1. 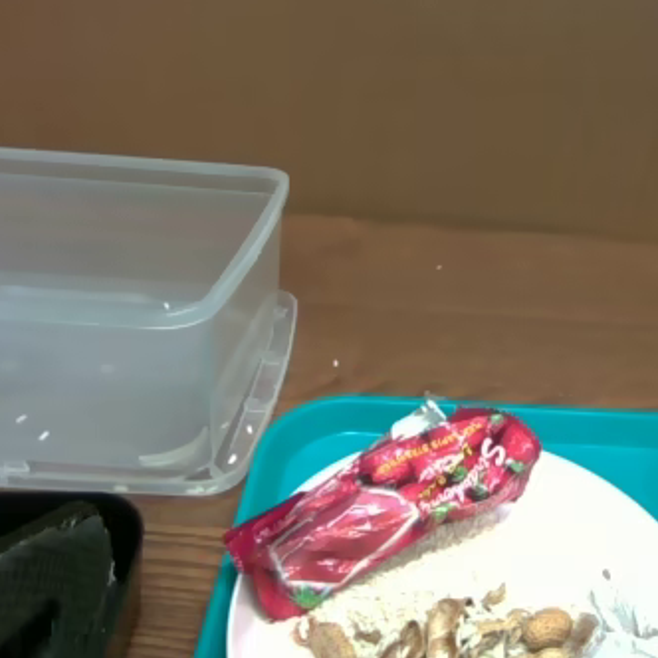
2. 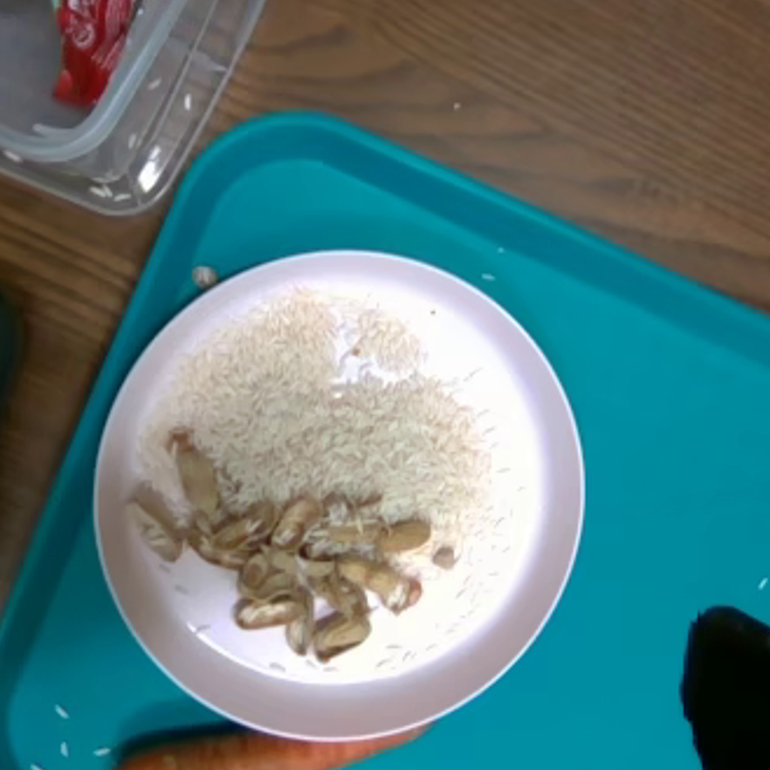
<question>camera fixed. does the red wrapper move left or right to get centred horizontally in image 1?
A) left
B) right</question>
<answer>A</answer>
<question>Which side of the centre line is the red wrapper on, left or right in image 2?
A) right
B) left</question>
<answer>B</answer>
